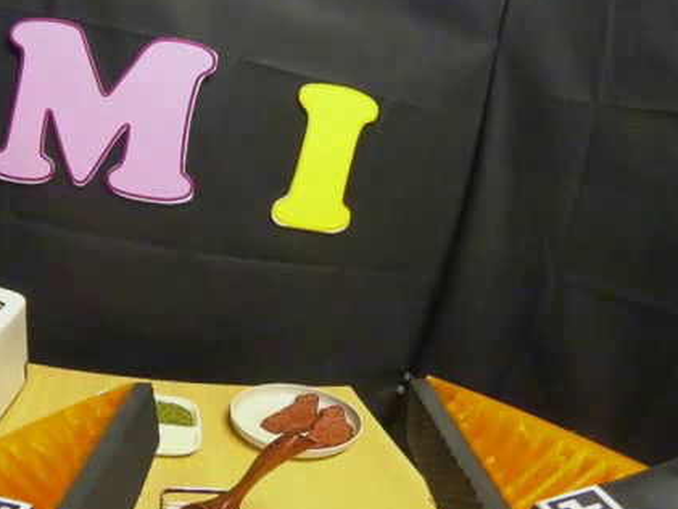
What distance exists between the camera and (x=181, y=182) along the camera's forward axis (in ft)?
2.799

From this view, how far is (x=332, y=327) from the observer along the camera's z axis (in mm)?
1063

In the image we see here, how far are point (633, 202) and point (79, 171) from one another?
978 millimetres

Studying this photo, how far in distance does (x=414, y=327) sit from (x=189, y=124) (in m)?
0.697

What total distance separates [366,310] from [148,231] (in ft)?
1.586

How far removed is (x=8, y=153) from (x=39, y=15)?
273mm

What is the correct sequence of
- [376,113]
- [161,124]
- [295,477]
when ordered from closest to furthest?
1. [295,477]
2. [161,124]
3. [376,113]

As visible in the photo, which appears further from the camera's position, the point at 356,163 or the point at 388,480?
the point at 356,163

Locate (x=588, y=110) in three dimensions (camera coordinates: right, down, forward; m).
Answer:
(0.512, -0.300, 0.917)

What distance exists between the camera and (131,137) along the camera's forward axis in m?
0.793

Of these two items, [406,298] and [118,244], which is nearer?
[118,244]

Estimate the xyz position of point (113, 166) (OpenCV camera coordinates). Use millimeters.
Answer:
(-377, -157, 796)

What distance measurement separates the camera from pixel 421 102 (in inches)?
40.23

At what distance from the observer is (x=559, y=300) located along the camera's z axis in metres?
0.933

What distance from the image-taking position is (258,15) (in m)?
0.832

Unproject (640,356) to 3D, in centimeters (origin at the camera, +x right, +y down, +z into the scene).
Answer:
(53.4, 23.2, 79.3)

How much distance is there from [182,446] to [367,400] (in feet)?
1.972

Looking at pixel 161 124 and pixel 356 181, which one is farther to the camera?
pixel 356 181

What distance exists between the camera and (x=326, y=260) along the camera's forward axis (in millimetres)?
1013

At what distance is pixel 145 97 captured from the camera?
78.4 cm

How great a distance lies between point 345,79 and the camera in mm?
936

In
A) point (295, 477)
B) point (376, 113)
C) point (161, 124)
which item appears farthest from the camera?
point (376, 113)

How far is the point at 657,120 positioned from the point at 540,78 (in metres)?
0.303
